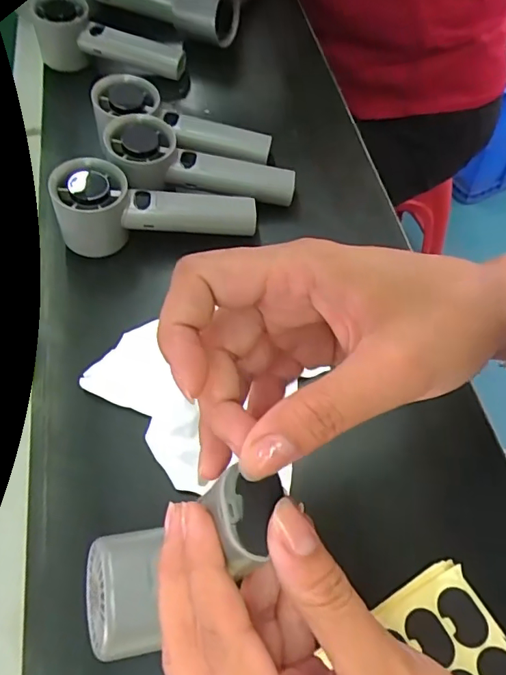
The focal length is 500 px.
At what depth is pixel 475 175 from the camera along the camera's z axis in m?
1.301

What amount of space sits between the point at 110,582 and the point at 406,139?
674 millimetres

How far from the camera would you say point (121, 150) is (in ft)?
1.323

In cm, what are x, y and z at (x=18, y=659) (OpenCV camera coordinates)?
(-13.0, 17.8, 27.8)

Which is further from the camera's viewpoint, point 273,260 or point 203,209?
point 203,209

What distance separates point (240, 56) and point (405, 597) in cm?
55.6

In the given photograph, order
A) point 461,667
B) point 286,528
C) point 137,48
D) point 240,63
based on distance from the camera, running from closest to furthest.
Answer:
point 286,528 → point 461,667 → point 137,48 → point 240,63

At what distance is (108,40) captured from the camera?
510 mm

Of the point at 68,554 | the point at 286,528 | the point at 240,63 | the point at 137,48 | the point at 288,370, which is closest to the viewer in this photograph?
the point at 286,528

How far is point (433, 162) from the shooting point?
0.750m

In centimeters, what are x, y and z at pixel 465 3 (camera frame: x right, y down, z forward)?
(24.9, -38.9, 58.9)

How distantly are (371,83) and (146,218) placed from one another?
435 millimetres

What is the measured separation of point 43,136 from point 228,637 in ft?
1.623

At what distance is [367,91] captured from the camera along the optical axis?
0.678 metres

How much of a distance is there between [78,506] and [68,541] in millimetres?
21

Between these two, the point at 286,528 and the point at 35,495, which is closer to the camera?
the point at 286,528

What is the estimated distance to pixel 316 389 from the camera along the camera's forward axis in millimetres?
159

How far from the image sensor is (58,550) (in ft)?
1.021

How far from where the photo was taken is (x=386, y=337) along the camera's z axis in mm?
157

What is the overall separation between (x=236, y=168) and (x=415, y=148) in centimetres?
41.1

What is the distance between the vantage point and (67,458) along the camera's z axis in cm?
33.9

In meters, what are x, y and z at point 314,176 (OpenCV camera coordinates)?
(0.056, -0.147, 0.459)

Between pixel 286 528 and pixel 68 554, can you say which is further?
pixel 68 554
